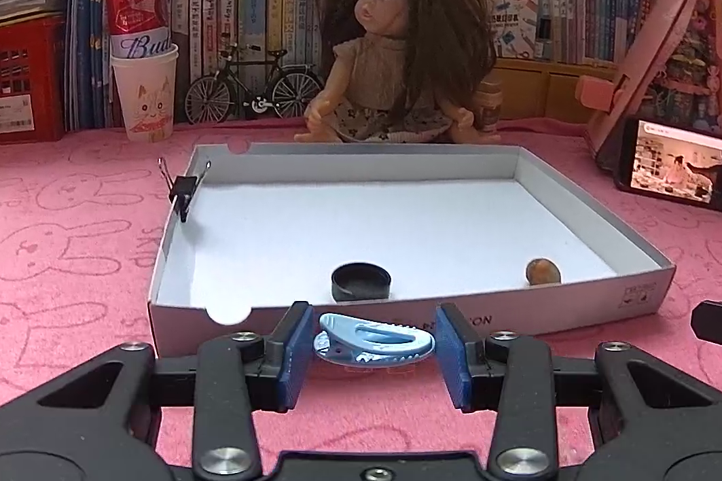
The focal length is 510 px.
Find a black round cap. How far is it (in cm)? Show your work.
Position in the image: (361, 282)
Edges: (331, 282), (390, 280)
Span in pixels = sqrt((390 - 331)^2 + (282 - 280)^2) = 59 px
Actual span: about 3.4 cm
Distance from the camera = focal length * actual span / span in pixels = 510 * 3.4 / 59 = 29.4 cm
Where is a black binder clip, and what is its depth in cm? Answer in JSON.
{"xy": [185, 192], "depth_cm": 32.2}
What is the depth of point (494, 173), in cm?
48.0
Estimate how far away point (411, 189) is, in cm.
44.5
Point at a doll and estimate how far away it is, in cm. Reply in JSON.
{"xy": [395, 56], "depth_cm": 53.7}
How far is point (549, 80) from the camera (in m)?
0.67
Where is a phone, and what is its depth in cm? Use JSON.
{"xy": [684, 172], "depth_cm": 47.3}
